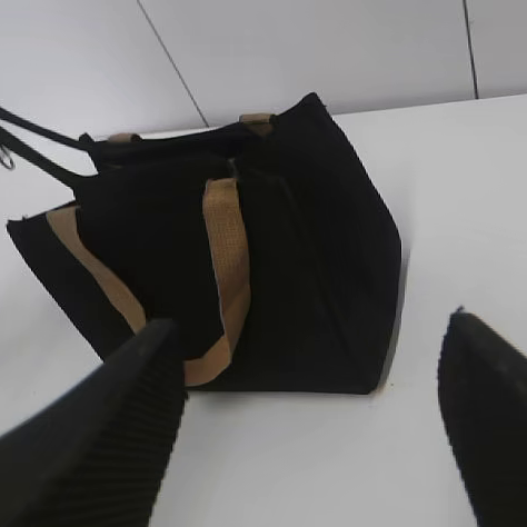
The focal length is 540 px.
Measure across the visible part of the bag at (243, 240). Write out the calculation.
Physical span ≈ 31.4 cm
Opposite edges: (10, 235), (400, 245)
Span in pixels = √((400 − 10)² + (245 − 235)²) = 390 px
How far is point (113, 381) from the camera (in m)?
0.09
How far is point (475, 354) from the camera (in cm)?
9.9
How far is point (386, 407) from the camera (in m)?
0.41
